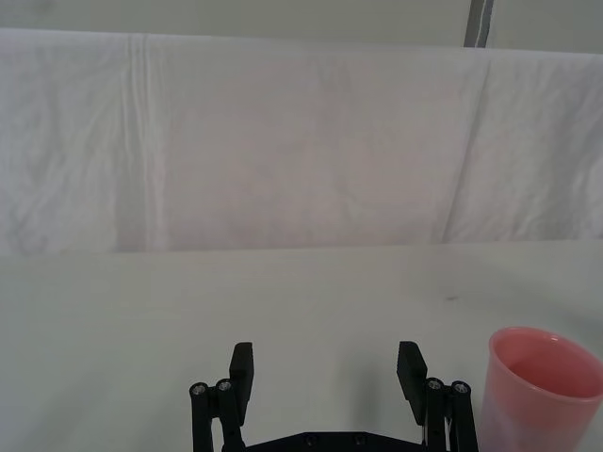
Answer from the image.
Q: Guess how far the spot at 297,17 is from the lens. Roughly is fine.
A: ~23 inches
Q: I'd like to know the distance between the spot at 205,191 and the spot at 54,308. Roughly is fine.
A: ~10 inches
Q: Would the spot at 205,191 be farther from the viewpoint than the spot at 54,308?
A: yes
